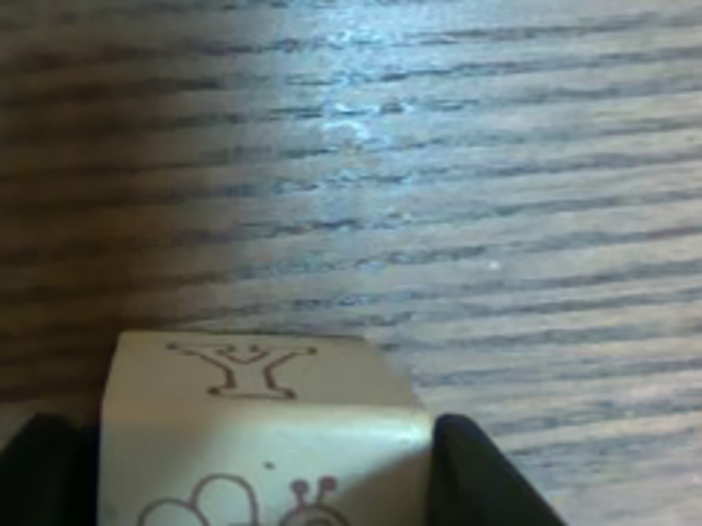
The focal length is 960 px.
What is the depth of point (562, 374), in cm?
12.0
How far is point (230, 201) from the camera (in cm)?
11.7
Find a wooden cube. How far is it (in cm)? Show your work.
Position in the image: (265, 430)
Edges: (101, 494), (424, 507)
Apparent size = sqrt((424 - 101)^2 + (507 - 494)^2) = 323 px
Physical size ≈ 2.9 cm
Distance = focal length * physical size / apparent size = 960 * 2.9 / 323 = 8.6 cm
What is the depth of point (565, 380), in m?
0.12
